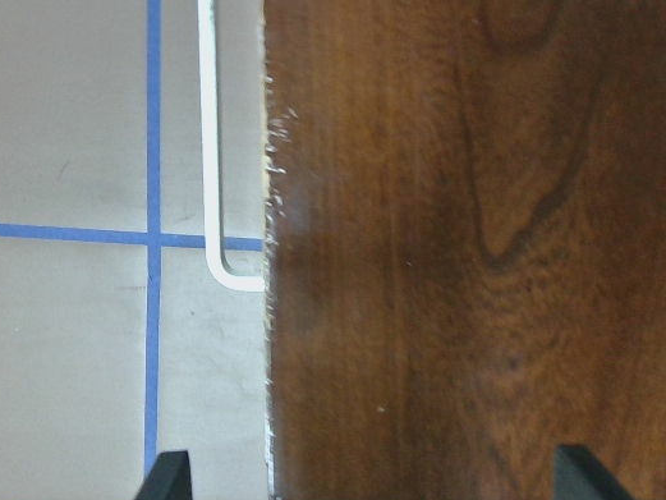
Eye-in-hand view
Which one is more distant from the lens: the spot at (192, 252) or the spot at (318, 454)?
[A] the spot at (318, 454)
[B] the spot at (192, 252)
B
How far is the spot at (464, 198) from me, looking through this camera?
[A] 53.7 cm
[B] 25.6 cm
B
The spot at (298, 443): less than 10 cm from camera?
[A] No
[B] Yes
A
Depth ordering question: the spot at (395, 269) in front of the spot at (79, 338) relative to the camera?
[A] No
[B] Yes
B
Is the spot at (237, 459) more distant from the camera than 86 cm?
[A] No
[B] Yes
A
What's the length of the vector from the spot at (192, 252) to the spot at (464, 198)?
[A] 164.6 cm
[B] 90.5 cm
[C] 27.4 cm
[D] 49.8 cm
C
